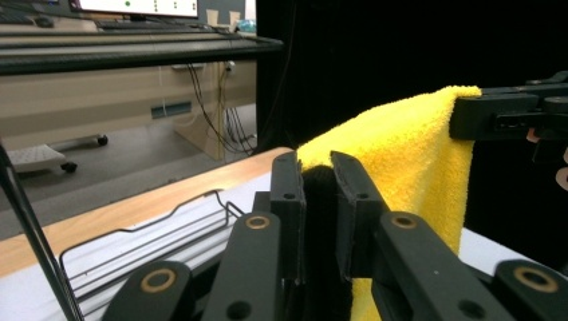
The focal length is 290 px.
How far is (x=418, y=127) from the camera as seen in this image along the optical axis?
14.1cm

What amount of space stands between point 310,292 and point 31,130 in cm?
145.8

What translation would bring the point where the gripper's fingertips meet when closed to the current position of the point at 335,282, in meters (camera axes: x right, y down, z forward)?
(0.006, 0.029, -0.026)

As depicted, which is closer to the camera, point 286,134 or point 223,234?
point 223,234

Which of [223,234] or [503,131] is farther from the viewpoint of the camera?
[223,234]

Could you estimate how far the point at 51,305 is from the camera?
299 millimetres

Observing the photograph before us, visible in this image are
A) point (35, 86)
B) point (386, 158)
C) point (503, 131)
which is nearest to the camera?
point (386, 158)

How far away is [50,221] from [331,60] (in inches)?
58.29

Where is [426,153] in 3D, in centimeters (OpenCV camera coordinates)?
(6.8, -0.4, 13.9)

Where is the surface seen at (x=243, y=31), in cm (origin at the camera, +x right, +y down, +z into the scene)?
(-24.5, -76.6, 171.3)

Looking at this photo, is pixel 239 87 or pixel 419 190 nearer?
pixel 419 190

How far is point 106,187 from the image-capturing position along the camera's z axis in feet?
4.879

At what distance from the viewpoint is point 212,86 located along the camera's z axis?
158.1 cm

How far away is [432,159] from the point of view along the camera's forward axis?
0.150 metres

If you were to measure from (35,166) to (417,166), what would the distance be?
186.0 cm

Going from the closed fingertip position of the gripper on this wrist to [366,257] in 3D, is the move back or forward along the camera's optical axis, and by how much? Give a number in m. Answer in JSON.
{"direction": "back", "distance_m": 0.038}

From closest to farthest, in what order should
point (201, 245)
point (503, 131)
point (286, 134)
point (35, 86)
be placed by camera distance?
1. point (503, 131)
2. point (201, 245)
3. point (35, 86)
4. point (286, 134)

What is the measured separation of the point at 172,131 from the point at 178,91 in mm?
732

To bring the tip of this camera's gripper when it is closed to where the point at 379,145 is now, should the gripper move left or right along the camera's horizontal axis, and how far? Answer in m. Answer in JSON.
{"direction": "right", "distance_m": 0.029}

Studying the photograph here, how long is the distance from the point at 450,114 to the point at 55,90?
4.656 ft

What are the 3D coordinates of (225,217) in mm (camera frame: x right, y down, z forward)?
(-90, 87, 445)

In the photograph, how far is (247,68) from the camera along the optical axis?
1686 mm

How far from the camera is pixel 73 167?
5.122 ft

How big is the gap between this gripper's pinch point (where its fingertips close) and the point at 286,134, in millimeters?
1522

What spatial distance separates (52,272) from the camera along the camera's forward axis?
175mm

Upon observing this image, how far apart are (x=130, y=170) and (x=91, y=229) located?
4.444 feet

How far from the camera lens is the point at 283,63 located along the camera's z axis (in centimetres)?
141.8
